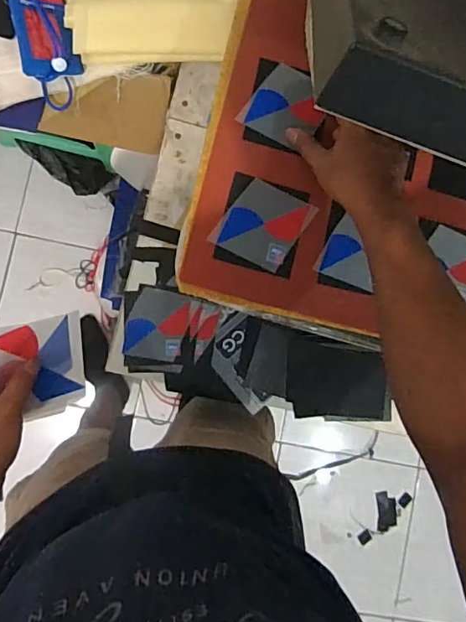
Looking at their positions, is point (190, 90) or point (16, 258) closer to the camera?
point (190, 90)

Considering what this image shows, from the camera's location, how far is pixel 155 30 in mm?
558

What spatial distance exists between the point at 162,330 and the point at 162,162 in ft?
0.76

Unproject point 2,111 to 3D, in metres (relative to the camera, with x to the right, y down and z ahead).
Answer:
(-0.296, -0.255, 0.556)

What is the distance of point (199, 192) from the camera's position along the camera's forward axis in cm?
51.2

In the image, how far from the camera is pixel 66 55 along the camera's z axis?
543 millimetres

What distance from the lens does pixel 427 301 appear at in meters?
0.40

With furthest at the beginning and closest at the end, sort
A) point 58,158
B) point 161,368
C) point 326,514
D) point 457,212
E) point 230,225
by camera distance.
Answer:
point 326,514 > point 58,158 > point 161,368 > point 457,212 > point 230,225

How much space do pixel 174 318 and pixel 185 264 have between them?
15.6cm

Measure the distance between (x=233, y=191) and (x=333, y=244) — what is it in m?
0.13

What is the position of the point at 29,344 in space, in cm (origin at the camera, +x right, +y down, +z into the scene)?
(-20.1, 3.1, 47.1)

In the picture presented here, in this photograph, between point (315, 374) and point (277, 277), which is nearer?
point (277, 277)

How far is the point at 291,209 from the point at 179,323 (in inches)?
9.11

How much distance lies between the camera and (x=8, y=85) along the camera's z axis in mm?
554

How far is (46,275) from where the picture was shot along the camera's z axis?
120.1 centimetres

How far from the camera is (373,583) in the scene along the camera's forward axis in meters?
1.40

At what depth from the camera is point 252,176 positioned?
518 millimetres

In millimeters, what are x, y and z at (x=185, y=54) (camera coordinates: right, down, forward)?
(-62, -344, 584)

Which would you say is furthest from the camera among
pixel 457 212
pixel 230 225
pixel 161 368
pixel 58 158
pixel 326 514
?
pixel 326 514

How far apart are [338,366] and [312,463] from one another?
29.75 inches

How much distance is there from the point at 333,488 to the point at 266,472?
3.074ft

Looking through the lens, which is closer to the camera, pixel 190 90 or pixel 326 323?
pixel 326 323

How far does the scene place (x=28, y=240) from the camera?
117.8 cm
